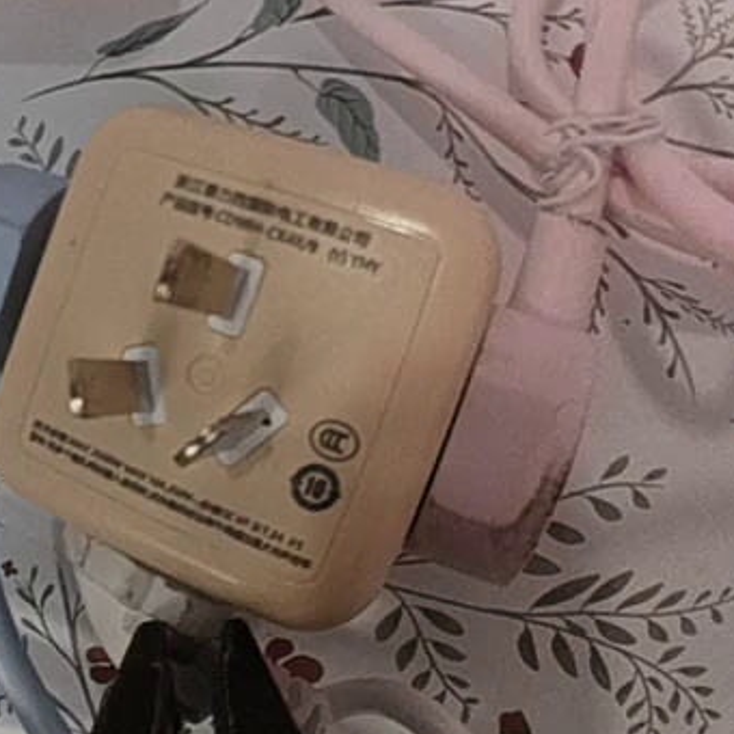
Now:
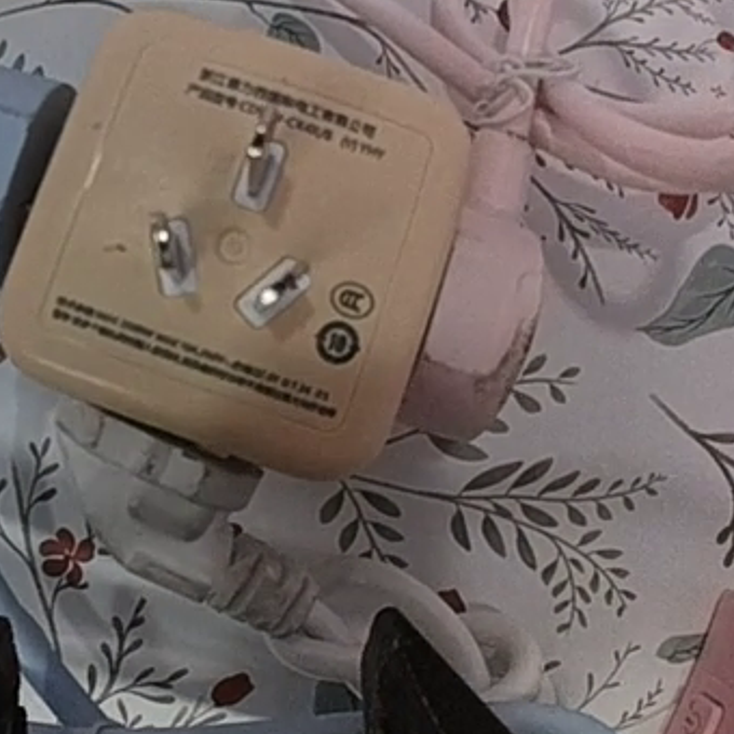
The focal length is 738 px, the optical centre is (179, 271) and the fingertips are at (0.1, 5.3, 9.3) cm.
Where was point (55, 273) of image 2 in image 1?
[32, 395]
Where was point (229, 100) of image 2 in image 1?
[206, 209]
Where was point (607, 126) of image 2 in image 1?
[678, 203]
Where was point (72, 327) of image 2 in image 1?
[47, 451]
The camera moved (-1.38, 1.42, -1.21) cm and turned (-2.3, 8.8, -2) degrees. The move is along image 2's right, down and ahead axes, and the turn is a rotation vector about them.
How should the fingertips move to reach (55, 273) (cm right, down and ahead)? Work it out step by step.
Match in image 1: (32, 395)
Lens distortion: small
Corrected for the turn = (32, 395) rotated by (2.3, -8.8, 2) degrees = (-93, 362)
Parallax in x = -93 − 55 = -148 px
Pixels from centre = -93 − 179 = -272 px
Depth = (focal length × move right − pixels from centre × move ahead) ÷ parallax = (738 × (-1.38) − (-272) × (-1.21)) ÷ (-148) = (-1018.44 − 329.12) ÷ (-148) = -1347.56 ÷ (-148) = 9.1 cm
Right of the camera = (x − centre x) × depth ÷ focal length = (55 − 179) × 9.1 ÷ 738 = -1.5 cm
Down from the camera = (y − centre y) × depth ÷ focal length = (273 − 271) × 9.1 ÷ 738 = 0.0 cm
From the fingertips = (right, down, depth) − fingertips = (-1.5, 0.0, 9.1) − (0.1, 5.3, 9.3) = (-1.6, -5.3, -0.2) cm
Between the fingers? no
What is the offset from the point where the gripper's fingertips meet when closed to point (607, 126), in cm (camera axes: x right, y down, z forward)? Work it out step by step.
Match in image 1: (678, 203)
Lens distortion: too large to triangulate
Depth ≈ 10.0 cm
Right of the camera ≈ 6.7 cm
Down from the camera ≈ -2.3 cm
From the fingertips = (right, down, depth) − fingertips = (6.7, -2.3, 10.0) − (0.1, 5.3, 9.3) = (6.6, -7.6, 0.7) cm
Between the fingers? no
